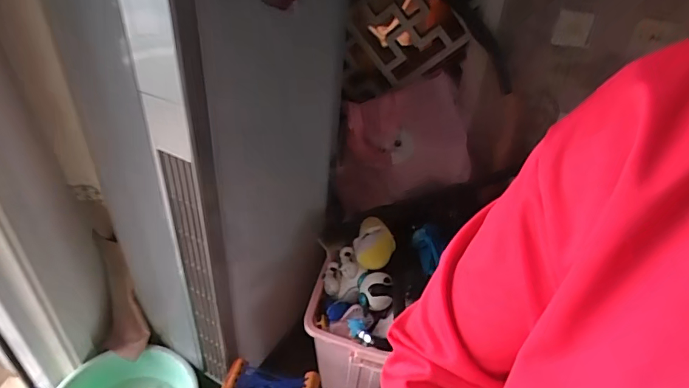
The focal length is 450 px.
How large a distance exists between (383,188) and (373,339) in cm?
43.1

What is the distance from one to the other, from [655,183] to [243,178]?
3.050 feet

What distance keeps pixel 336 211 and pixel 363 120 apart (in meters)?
0.278

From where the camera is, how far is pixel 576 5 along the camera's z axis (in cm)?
105.8

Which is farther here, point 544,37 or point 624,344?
point 544,37

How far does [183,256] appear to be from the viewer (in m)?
0.910

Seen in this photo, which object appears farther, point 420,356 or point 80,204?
point 80,204

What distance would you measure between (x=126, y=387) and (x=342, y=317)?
61.0cm

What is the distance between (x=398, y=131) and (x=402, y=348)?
875 millimetres

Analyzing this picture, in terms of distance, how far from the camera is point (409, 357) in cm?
31.8

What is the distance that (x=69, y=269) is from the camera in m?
1.102

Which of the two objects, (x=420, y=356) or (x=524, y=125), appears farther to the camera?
(x=524, y=125)

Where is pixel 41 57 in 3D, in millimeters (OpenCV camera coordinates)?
(-552, -248, 811)

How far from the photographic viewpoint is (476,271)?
295 mm

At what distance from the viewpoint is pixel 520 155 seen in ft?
3.966

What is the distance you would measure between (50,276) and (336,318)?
70.2 centimetres

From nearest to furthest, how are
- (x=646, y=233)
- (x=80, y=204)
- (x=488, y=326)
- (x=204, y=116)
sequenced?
(x=646, y=233) < (x=488, y=326) < (x=204, y=116) < (x=80, y=204)

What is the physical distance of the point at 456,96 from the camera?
116.0 cm

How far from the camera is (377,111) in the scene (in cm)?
107.1

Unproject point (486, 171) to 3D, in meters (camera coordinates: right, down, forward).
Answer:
(0.383, -0.060, 1.203)

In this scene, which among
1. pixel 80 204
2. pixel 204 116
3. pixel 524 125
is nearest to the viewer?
pixel 204 116

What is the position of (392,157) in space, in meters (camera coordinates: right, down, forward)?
(0.131, -0.098, 1.211)

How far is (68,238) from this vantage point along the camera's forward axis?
1077 mm
